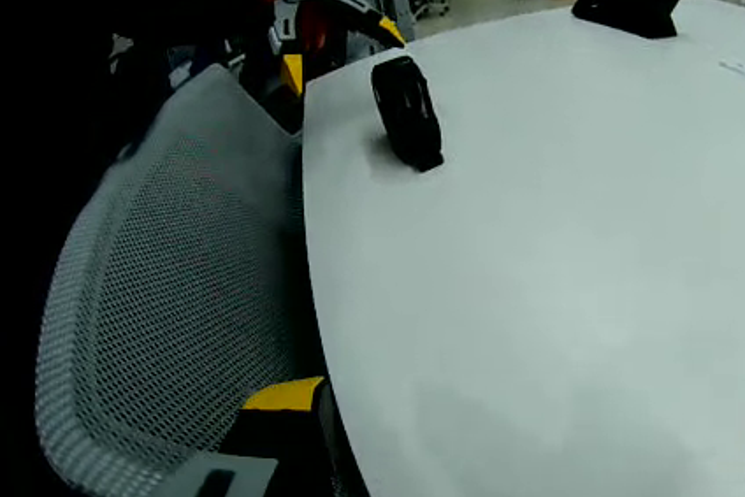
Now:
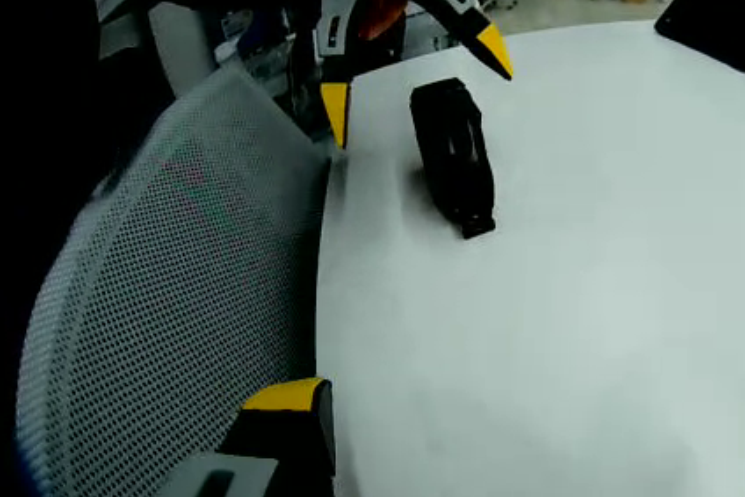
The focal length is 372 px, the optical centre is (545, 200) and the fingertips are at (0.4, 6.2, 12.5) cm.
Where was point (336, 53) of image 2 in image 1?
[290, 38]
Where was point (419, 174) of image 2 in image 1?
[379, 140]
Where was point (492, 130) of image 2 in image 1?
[437, 93]
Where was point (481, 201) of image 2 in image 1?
[431, 142]
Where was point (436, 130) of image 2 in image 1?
[394, 89]
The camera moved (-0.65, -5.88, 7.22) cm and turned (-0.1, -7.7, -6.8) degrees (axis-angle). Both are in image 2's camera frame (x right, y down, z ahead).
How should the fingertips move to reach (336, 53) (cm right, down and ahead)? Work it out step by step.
Match in image 1: (290, 38)
Lens distortion: too large to triangulate
Estimated depth ≈ 23.4 cm
Right of the camera ≈ -15.8 cm
Down from the camera ≈ -11.2 cm
Offset = (right, down, depth) - fingertips = (-15.8, -11.2, 23.4) - (0.4, 6.2, 12.5) = (-16.2, -17.4, 10.9) cm
Would closing now pinch that exact spot? no
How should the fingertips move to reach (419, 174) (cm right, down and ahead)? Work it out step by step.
Match in image 1: (379, 140)
Lens distortion: too large to triangulate
Estimated depth ≈ 30.7 cm
Right of the camera ≈ -10.9 cm
Down from the camera ≈ -2.3 cm
Offset = (right, down, depth) - fingertips = (-10.9, -2.3, 30.7) - (0.4, 6.2, 12.5) = (-11.3, -8.5, 18.2) cm
Would closing now pinch that exact spot? no
